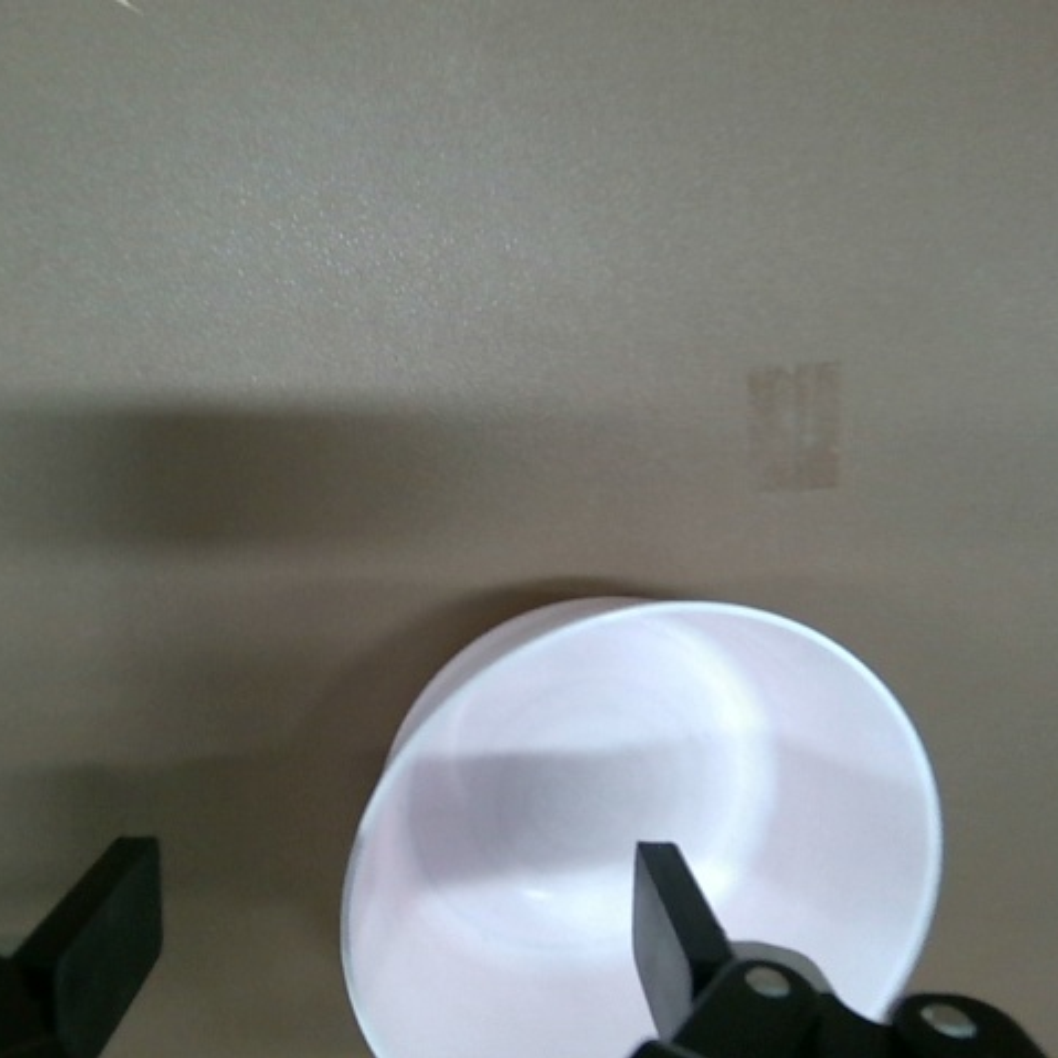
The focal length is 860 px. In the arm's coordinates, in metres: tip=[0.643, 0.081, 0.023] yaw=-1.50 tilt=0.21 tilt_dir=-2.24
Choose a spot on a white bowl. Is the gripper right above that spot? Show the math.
White bowl: at (601, 727)
Where the gripper would land: (388, 799)
Error right in the picture ≈ 0.051 m
Error up in the picture ≈ 0.009 m
Picture right, in the arm's axes = (cos(yaw), sin(yaw)) = (cos(-1.50), sin(-1.50)) = (0.071, -0.997)
Picture up, in the arm's axes = (-sin(yaw), cos(yaw)) = (0.997, 0.071)
Move = error right * picture right + error up * picture up = 0.051 * (0.071, -0.997) + 0.009 * (0.997, 0.071) = (0.013, -0.050) m
Target = tip + move = (0.643, 0.081) + (0.013, -0.050) = (0.656, 0.031) m
Distance to move = sqrt(0.013^2 + (-0.050)^2) = 0.052 m
Lined up (within 0.02 m)? 0.052 >= 0.02, so no
